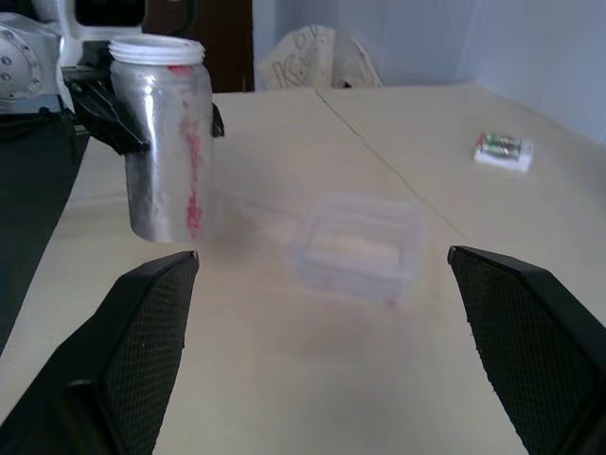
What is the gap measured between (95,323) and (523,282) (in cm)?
7.8

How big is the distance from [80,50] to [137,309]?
0.791 ft

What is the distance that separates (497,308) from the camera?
0.08 m

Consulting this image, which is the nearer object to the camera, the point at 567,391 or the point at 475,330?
the point at 567,391

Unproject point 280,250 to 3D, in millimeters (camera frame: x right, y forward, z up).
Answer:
(-17, 358, -23)

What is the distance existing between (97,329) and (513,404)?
7.9cm

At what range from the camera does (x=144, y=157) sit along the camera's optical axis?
0.21m

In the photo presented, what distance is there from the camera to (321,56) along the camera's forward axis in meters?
1.36

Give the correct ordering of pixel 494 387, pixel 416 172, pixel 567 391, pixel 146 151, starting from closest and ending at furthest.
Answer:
pixel 567 391 → pixel 494 387 → pixel 146 151 → pixel 416 172

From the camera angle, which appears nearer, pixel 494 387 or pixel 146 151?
pixel 494 387

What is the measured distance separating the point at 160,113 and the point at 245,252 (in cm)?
17.6

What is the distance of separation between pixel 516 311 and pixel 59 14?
28.2cm

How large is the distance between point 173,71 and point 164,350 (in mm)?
164

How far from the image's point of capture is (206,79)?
0.21m

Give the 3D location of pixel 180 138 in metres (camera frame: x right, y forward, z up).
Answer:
(-0.066, 0.209, 0.049)

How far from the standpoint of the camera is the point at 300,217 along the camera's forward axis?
40.2cm

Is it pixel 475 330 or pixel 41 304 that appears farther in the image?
pixel 41 304

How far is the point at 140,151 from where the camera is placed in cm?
20.5

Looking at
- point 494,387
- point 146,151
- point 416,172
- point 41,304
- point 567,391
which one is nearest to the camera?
point 567,391

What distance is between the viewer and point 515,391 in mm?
73

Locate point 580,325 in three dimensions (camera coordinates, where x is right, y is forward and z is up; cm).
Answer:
(4.7, 6.2, -1.6)

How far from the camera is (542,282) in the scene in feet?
0.23

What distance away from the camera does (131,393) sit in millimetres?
62
